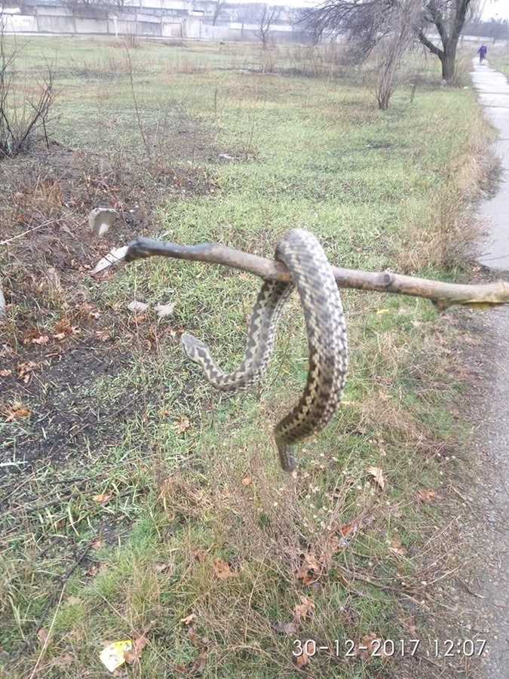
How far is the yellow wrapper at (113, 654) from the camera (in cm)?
256.4
